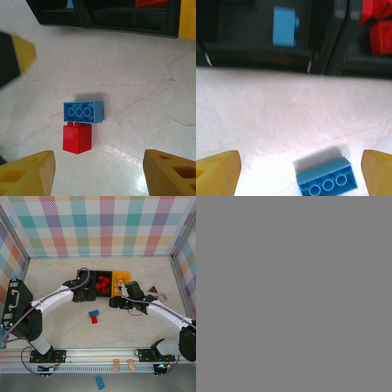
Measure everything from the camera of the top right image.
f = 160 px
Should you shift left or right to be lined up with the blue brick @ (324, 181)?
right

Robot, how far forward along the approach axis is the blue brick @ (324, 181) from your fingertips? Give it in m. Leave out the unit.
0.050

